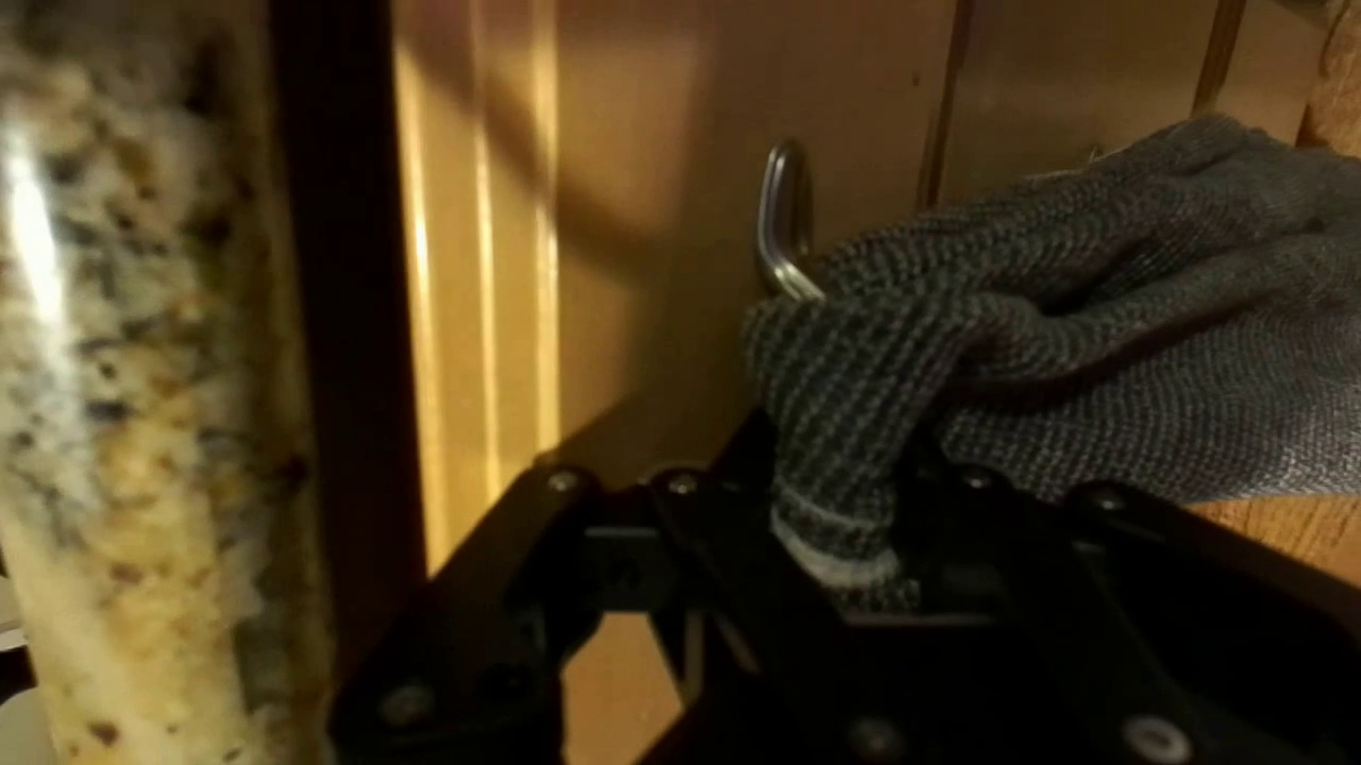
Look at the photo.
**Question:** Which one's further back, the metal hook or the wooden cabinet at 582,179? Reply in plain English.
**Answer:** My answer is the metal hook.

